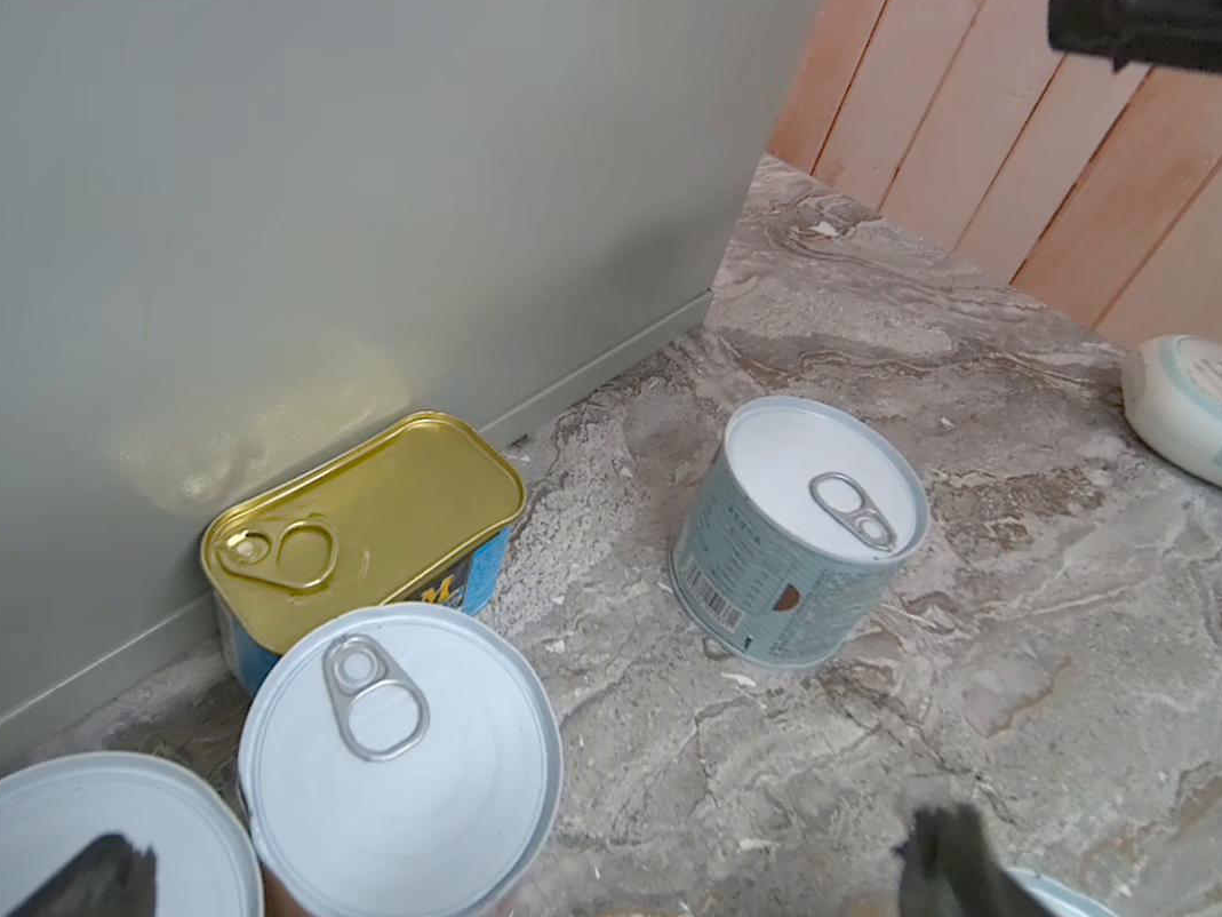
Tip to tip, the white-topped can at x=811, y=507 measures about 96 millimetres.
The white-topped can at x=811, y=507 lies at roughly 264 millimetres from the camera.
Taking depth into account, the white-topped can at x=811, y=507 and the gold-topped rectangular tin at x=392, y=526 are 142 millimetres apart.
